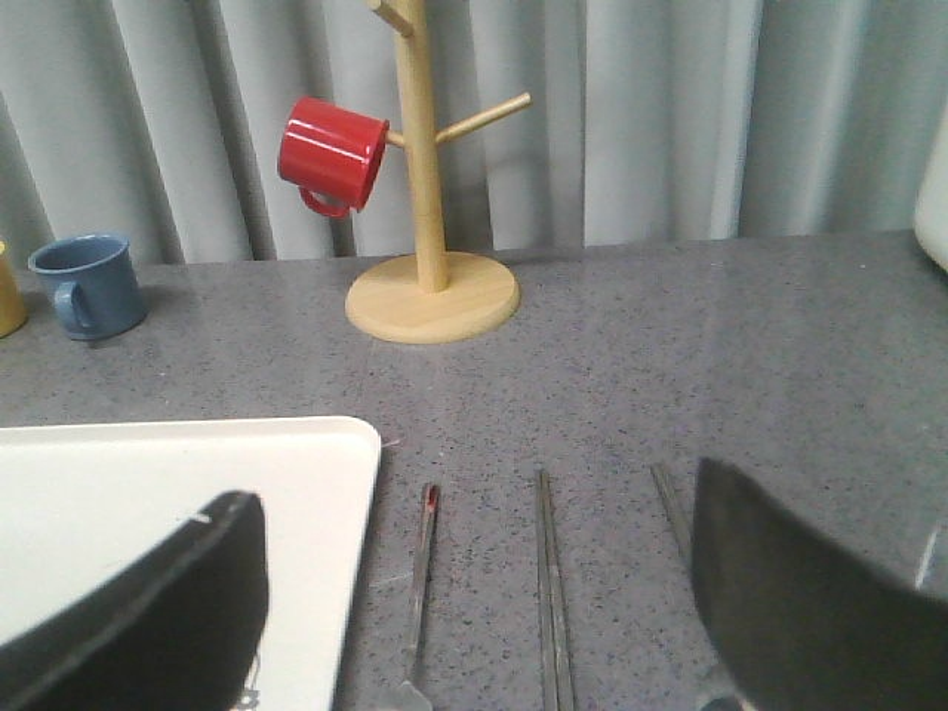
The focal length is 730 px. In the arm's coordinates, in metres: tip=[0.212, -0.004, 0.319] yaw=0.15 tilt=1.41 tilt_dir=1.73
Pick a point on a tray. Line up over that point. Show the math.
Tray: pixel (94, 492)
Where the gripper would land: below the image
Gap right in the image ~ -0.250 m
Gap up in the image ~ 0.249 m
Image right, in the arm's axes = (cos(yaw), sin(yaw)) = (cos(0.15), sin(0.15)) = (0.989, 0.149)
Image up, in the arm's axes = (-sin(yaw), cos(yaw)) = (-0.149, 0.989)
Move = gap right * image right + gap up * image up = -0.250 * (0.989, 0.149) + 0.249 * (-0.149, 0.989) = (-0.284, 0.209) m
New position = tip + move = (0.212, -0.004) + (-0.284, 0.209) = (-0.072, 0.205) m
Distance to move = sqrt((-0.284)**2 + 0.209**2) = 0.353 m
Already lined up (within 0.02 m)? 0.353 >= 0.02, so no
